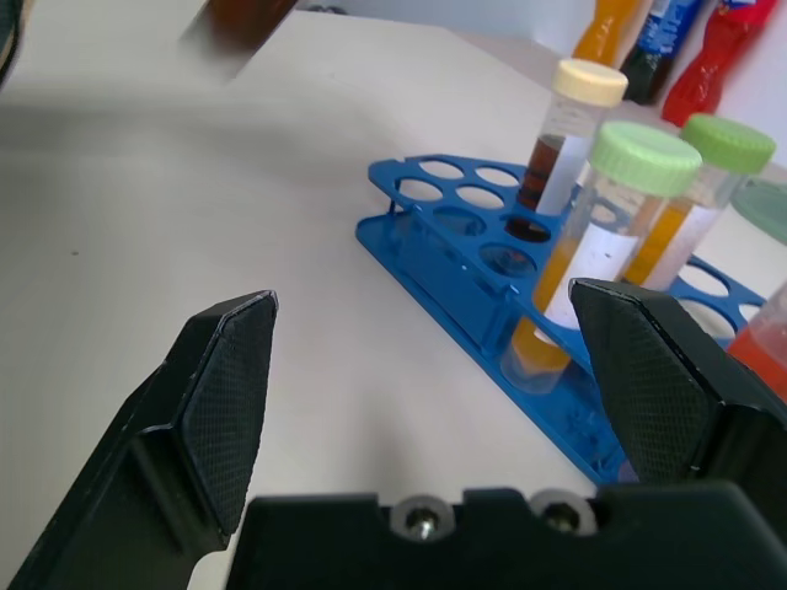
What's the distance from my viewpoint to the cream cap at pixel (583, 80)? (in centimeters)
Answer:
Approx. 22.4 centimeters
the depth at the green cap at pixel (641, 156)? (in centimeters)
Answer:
Approx. 15.5 centimeters
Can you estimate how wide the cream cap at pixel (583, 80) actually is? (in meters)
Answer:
Approx. 0.033 meters
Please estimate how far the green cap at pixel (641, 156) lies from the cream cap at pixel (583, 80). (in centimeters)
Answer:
Approx. 8.8 centimeters
